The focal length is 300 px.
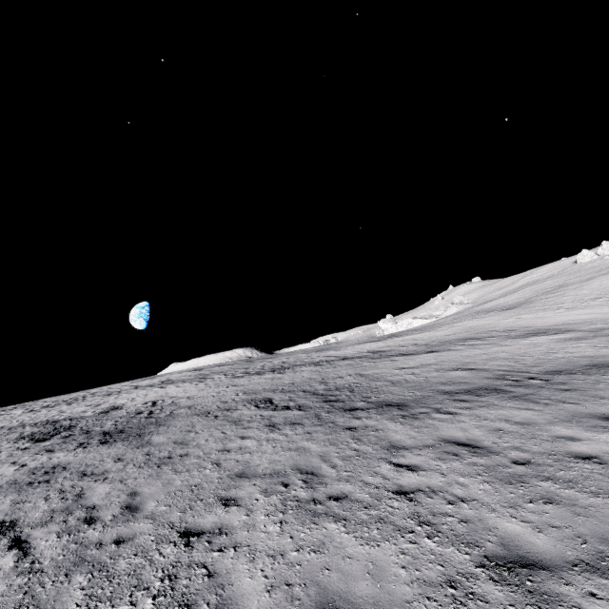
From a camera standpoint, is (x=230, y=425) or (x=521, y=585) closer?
(x=521, y=585)

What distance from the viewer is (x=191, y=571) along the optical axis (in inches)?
185

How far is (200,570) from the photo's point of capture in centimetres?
471

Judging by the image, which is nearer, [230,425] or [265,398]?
[230,425]

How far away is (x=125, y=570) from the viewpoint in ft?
16.1

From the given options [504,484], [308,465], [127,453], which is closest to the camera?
[504,484]

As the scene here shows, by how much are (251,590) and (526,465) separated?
6001 mm

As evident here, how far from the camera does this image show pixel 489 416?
967 cm

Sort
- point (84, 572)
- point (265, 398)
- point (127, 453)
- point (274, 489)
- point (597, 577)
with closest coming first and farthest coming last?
point (597, 577), point (84, 572), point (274, 489), point (127, 453), point (265, 398)

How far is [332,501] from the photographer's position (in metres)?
6.07

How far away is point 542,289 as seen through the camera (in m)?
51.3

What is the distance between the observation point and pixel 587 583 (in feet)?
12.3

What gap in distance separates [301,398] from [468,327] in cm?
2840

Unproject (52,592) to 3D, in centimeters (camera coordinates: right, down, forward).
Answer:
(-384, 439, 464)

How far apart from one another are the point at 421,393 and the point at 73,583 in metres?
12.2

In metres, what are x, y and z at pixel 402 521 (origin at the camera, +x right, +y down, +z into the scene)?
(1.68, 3.75, 5.25)

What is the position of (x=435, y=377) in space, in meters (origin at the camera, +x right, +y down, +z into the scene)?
(6.90, 3.84, 16.05)

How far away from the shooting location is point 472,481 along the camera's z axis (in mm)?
6223

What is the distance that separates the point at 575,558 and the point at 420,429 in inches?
205

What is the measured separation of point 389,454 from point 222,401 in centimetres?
1247

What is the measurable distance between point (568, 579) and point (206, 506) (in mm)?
6106

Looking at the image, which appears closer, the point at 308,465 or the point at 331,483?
the point at 331,483

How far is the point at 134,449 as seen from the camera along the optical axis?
11.1 meters
